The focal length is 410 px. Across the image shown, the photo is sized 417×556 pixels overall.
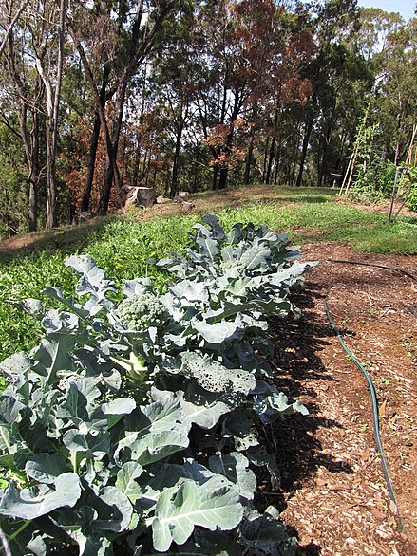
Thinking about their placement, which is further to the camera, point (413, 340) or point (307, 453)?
point (413, 340)

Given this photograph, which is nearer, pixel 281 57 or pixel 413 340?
pixel 413 340

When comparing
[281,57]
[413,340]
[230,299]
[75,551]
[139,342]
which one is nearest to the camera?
[75,551]

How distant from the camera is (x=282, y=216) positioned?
8.73 meters

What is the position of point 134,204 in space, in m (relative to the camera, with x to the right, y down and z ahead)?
(-2.30, -2.28, 12.87)

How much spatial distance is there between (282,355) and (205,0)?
60.2 feet

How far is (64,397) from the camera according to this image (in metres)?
1.50

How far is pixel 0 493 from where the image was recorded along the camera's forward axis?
1.05m

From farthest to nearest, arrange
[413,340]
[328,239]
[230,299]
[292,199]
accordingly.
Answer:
[292,199]
[328,239]
[413,340]
[230,299]

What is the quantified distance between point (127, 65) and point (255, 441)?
13.5 m

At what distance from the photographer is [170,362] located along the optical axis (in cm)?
167

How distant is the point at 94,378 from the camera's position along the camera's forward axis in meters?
1.53

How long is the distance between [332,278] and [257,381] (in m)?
3.47

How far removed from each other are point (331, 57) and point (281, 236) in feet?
76.3

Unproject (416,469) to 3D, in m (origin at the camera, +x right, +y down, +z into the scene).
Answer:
(1.09, 1.00, 2.16)

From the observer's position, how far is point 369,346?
11.3ft

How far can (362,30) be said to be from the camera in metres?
25.6

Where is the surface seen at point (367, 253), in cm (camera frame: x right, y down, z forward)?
(238, -36, 623)

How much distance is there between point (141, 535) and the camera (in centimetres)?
126

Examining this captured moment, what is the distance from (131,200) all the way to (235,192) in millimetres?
4030

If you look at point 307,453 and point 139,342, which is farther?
point 307,453

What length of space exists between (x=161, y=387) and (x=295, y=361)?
1636mm

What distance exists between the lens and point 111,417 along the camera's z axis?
134 centimetres
